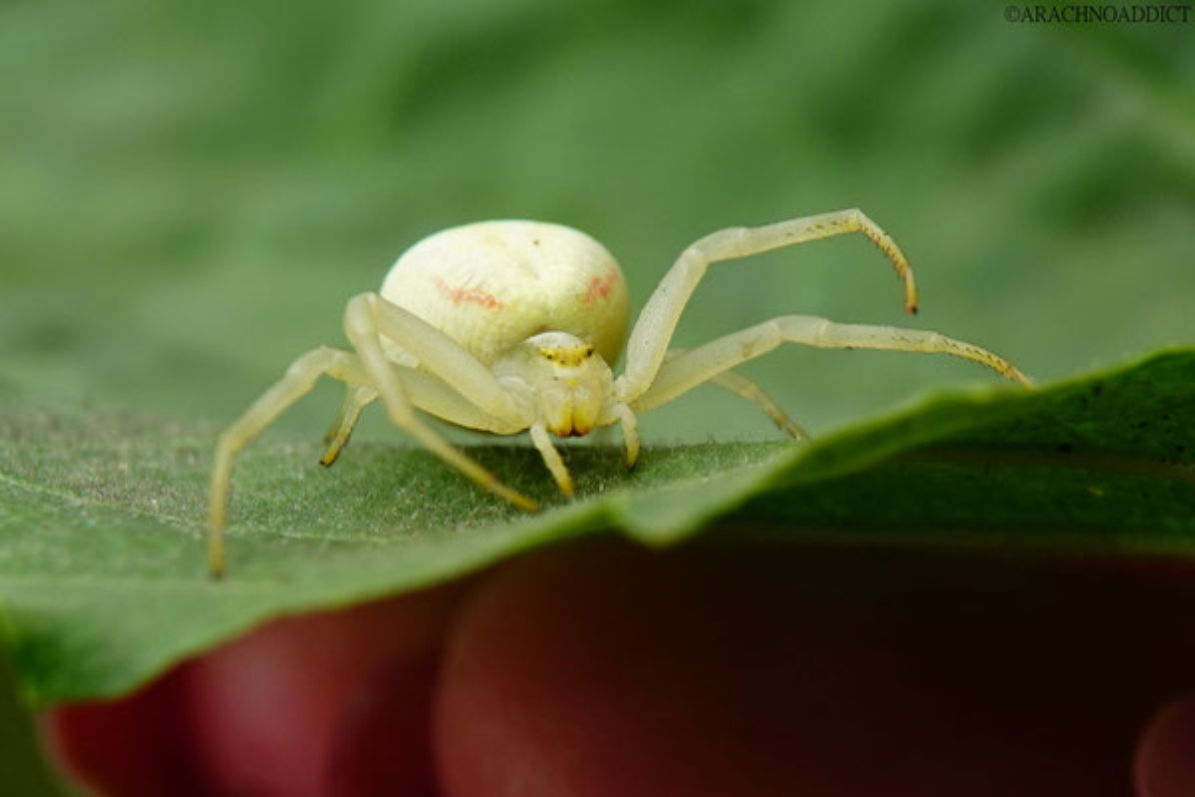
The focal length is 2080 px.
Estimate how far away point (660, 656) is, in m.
0.05
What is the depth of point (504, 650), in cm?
5.5
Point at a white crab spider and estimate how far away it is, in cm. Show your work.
Pixel: (548, 341)
Edge pixels: (220, 437), (913, 287)
Size in pixels = sqrt((913 - 220)**2 + (437 - 287)**2) = 709 px
Physical size ~ 1.9 cm
Distance = focal length * physical size / size in pixels = 2080 * 1.9 / 709 = 5.6 cm
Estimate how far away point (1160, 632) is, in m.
0.06
